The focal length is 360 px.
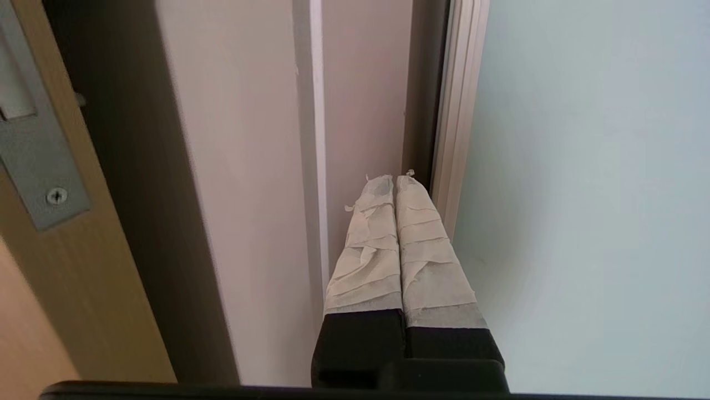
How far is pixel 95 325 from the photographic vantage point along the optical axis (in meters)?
0.20

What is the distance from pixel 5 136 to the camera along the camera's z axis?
146mm

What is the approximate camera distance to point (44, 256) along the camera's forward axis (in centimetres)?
16.8

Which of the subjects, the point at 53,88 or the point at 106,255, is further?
the point at 106,255

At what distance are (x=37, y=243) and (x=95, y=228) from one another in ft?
0.09

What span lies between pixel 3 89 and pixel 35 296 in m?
0.09

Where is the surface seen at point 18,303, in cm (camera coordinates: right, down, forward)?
(-16.1, 4.6, 17.1)

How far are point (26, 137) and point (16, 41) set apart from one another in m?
0.04

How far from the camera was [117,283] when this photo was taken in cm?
20.9

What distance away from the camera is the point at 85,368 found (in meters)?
0.20

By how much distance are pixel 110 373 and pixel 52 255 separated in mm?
87

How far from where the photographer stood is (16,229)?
15.5 cm

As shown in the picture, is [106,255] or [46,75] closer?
[46,75]

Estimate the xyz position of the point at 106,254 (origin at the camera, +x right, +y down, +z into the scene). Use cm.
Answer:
(-13.8, 2.7, 19.9)

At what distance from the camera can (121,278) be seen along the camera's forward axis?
21.1 centimetres

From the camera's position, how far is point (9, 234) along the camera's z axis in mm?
153
